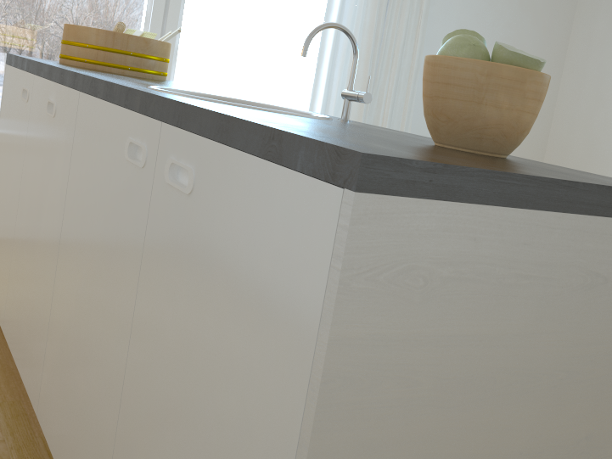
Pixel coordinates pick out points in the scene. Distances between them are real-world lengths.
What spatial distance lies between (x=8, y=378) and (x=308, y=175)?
1.81m

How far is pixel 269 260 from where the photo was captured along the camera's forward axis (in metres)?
0.89

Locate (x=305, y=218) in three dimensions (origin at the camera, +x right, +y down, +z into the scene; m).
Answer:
(0.00, -0.01, 0.83)

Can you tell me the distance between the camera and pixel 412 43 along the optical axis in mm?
4773

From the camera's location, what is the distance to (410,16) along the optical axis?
4.71 m

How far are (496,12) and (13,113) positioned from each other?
362 centimetres

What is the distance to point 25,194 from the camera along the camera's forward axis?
224 cm

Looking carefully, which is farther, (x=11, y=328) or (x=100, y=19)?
(x=100, y=19)

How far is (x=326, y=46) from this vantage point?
4.49m

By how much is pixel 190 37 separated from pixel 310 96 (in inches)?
33.7

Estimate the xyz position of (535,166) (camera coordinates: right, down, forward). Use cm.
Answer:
(34, -9, 109)

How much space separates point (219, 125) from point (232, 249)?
7.2 inches

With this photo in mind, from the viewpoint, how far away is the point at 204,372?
1.04 metres

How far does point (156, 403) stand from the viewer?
1185 millimetres

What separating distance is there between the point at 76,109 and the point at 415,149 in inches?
41.9

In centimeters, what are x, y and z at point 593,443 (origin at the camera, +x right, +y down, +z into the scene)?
(39, 29, 103)

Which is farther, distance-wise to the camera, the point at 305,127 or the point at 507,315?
the point at 305,127

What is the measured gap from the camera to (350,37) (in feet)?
5.60

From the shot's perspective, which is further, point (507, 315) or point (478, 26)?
point (478, 26)

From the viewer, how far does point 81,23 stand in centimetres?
392

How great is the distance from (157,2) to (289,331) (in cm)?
357

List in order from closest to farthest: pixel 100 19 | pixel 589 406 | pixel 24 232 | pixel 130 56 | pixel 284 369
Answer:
pixel 284 369 < pixel 589 406 < pixel 24 232 < pixel 130 56 < pixel 100 19

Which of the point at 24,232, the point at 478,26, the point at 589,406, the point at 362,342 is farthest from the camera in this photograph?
the point at 478,26
